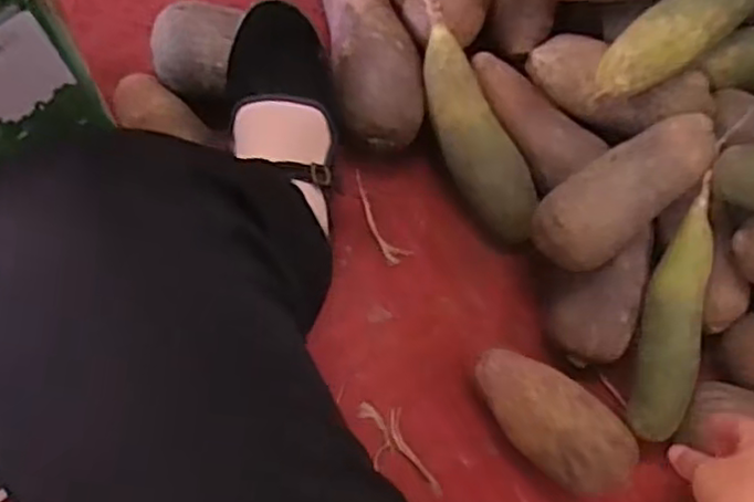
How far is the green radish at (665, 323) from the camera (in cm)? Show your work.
Edges: (707, 172), (668, 441)
Actual size ≈ 23.2 cm
Apparent size = √((707 - 668)² + (441 - 172)²) = 272 px
Focal length ≈ 750 px
Depth = focal length · actual size / apparent size = 750 · 23.2 / 272 = 64.0 cm
